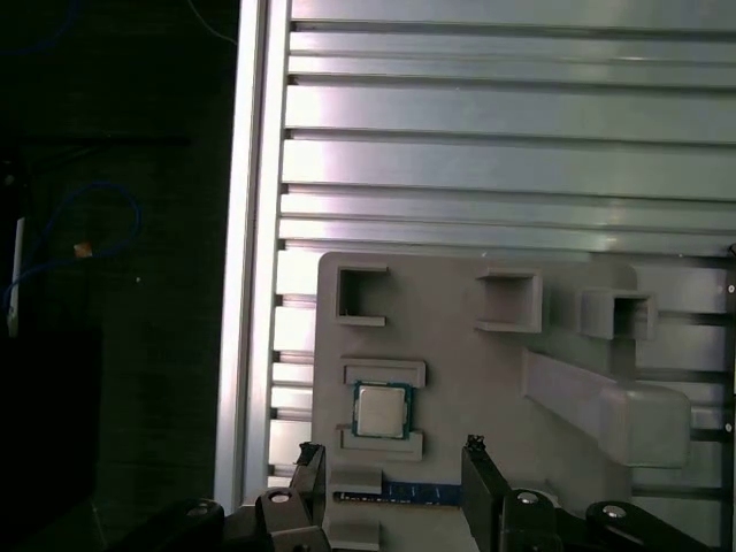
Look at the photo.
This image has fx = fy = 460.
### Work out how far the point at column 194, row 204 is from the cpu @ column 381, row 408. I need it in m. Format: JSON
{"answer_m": 1.059}

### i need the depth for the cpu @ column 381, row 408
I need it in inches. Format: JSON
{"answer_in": 11.7}

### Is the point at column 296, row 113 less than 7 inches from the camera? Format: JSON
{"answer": false}

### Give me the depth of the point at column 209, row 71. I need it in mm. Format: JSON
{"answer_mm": 1210}

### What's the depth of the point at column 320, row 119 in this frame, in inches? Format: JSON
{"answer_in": 12.9}

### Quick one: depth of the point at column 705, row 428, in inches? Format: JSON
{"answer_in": 12.2}

